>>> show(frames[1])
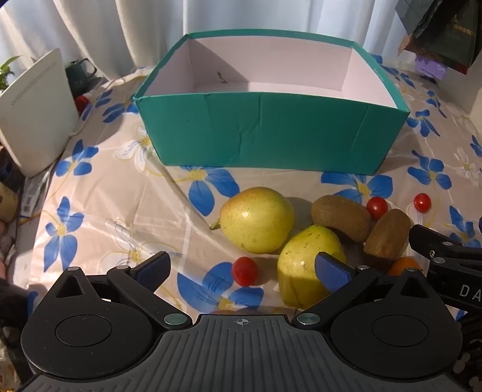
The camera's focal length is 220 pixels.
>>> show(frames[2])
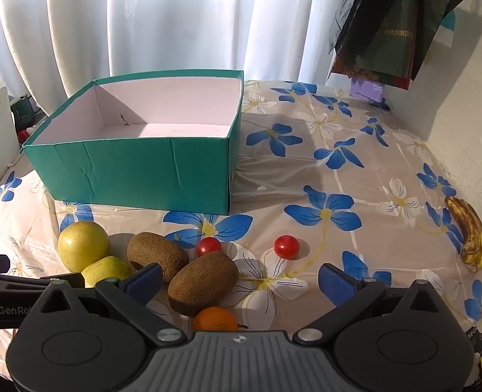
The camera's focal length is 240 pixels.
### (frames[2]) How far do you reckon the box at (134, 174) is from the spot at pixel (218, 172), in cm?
9.6

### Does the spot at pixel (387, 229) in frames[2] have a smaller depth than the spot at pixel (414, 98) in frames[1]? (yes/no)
yes

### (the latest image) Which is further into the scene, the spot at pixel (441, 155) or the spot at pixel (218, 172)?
spot at pixel (441, 155)

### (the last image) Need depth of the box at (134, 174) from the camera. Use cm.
24.7

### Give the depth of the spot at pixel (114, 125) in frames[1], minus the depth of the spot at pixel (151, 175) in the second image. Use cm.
9.1

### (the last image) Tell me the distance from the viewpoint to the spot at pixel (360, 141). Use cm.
41.8

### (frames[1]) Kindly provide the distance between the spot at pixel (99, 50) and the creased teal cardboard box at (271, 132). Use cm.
47.9

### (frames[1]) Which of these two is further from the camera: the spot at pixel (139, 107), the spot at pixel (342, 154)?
spot at pixel (342, 154)

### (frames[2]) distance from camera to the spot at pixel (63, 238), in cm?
19.7

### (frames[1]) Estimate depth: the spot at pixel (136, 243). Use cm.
22.8

